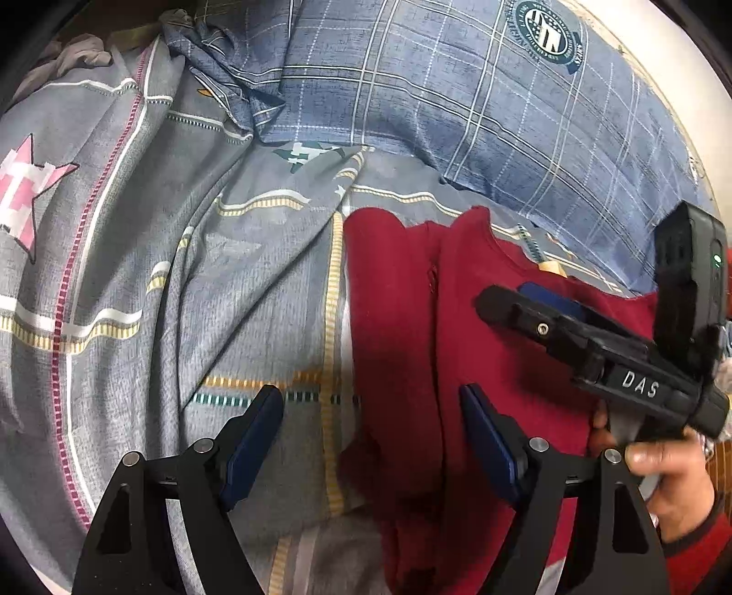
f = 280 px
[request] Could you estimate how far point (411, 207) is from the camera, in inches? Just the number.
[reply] 11.5
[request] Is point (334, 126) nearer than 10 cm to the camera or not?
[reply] no
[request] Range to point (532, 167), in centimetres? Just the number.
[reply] 36.9
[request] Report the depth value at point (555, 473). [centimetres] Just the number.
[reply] 5.9
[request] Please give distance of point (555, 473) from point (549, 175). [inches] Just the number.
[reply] 19.3
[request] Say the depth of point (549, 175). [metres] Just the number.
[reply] 0.374
